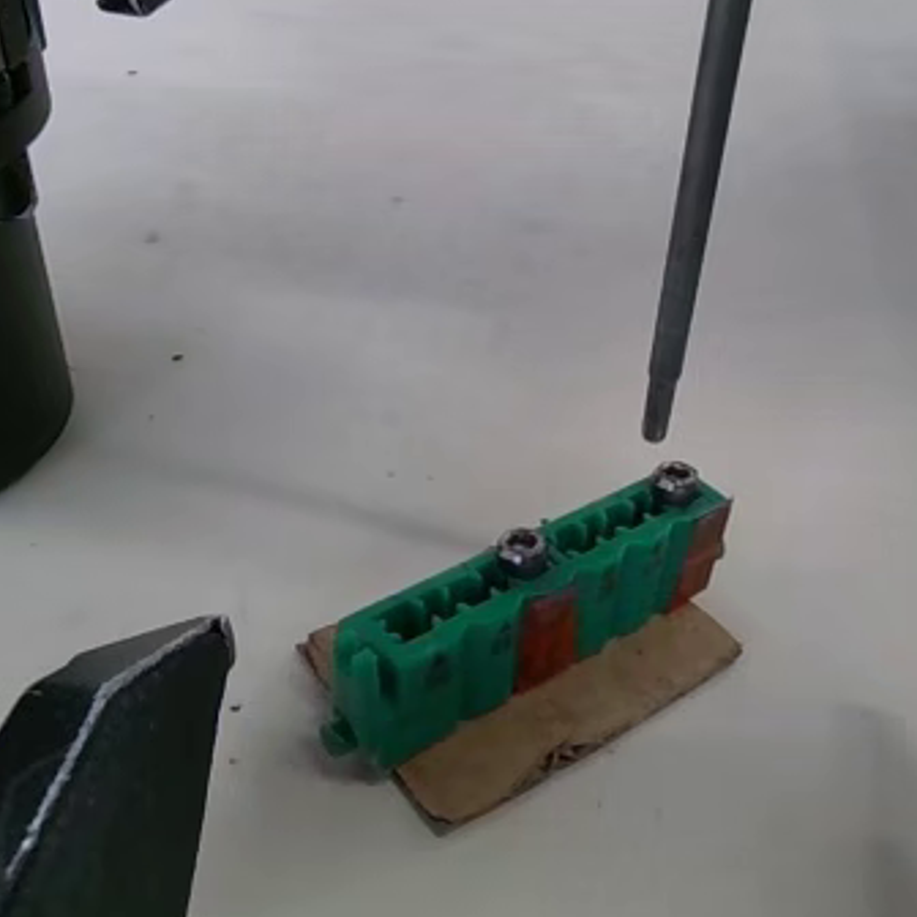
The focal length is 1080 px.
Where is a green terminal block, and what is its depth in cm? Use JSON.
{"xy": [443, 650], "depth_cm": 10.0}
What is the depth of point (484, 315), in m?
0.17
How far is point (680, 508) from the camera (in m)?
0.12
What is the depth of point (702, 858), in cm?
10.7
